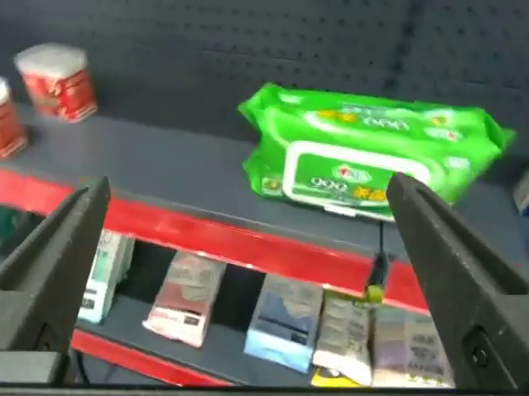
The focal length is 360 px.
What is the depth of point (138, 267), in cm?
83.2
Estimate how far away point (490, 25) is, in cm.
44.1
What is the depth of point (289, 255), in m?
0.35
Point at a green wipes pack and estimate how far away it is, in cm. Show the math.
Location: (344, 139)
Endpoints: (365, 215), (379, 98)
Apparent size = √((379 - 365)² + (215 - 98)²) = 118 px
Real size ≈ 10.8 cm
Distance from the camera = focal length · real size / apparent size = 360 · 10.8 / 118 = 32.9 cm
